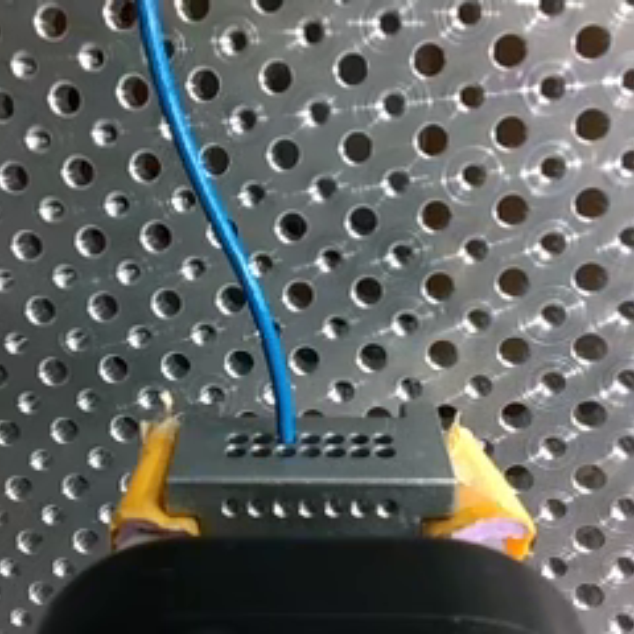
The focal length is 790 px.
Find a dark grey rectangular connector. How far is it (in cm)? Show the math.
Location: (360, 482)
Edges: (166, 480), (449, 470)
Span in pixels = √((449 − 166)² + (480 − 470)²) = 283 px
True span ≈ 4.3 cm
Distance from the camera = focal length × true span / span in pixels = 790 × 4.3 / 283 = 12.0 cm
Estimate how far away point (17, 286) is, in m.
0.242
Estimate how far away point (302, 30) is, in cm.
20.9
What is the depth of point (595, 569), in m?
0.243
